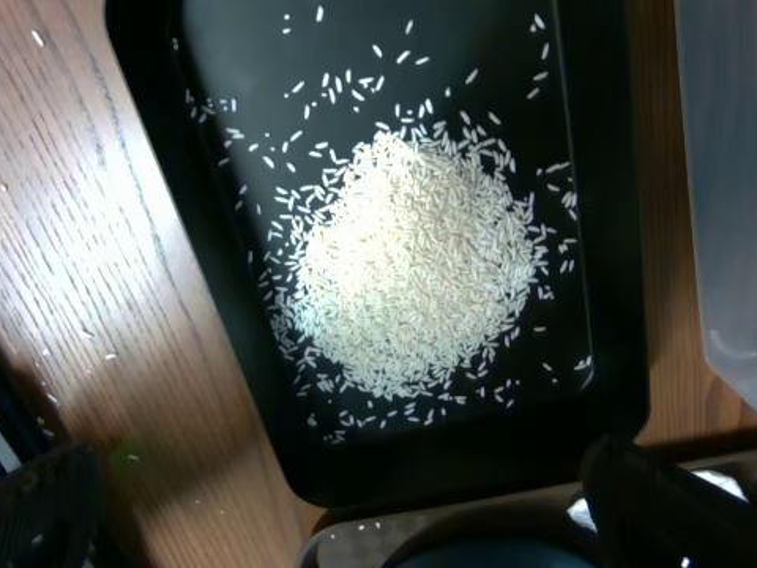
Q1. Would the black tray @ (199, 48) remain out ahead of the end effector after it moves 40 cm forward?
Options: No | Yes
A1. No

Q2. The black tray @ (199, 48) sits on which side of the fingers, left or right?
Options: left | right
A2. left

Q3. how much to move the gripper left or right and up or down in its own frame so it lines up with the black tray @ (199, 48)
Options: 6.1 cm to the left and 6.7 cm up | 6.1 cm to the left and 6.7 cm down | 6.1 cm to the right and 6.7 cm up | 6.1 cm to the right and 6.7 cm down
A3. 6.1 cm to the left and 6.7 cm up

